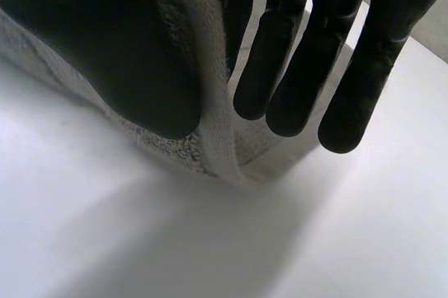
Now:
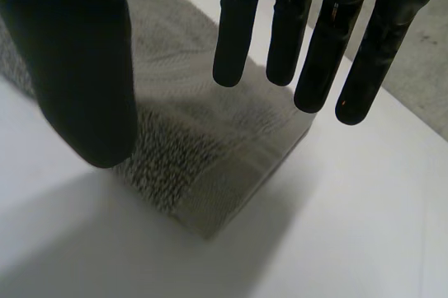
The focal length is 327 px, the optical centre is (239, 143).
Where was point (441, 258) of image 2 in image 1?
out of view
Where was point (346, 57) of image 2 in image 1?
[409, 35]
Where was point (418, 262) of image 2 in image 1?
out of view
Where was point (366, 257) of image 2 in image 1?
[428, 263]
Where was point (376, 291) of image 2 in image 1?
out of view
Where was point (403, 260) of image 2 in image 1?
out of view
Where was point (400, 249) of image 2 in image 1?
out of view
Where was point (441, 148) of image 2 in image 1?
out of view
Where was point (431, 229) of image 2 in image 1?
out of view
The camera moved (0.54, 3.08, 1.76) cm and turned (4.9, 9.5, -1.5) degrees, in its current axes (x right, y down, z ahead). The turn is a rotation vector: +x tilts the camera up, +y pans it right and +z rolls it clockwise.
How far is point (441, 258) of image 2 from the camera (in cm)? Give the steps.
Match in image 1: out of view, so can't triangulate
Depth by eye ≈ 26.8 cm
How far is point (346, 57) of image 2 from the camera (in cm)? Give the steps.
Match in image 1: (409, 35)
Lens distortion: small
Without the rotation = (409, 35) rotated by (-4.9, -9.5, 1.5) degrees = (344, 75)
Parallax in y = 75 − 57 = 18 px
Pixels from centre = 75 − 143 = -68 px
Depth = (focal length × move down − pixels from centre × move ahead) ÷ parallax = (327 × 3.08 − (-68) × 1.76) ÷ 18 = (1007.16 − (-119.68)) ÷ 18 = 1126.84 ÷ 18 = 62.6 cm
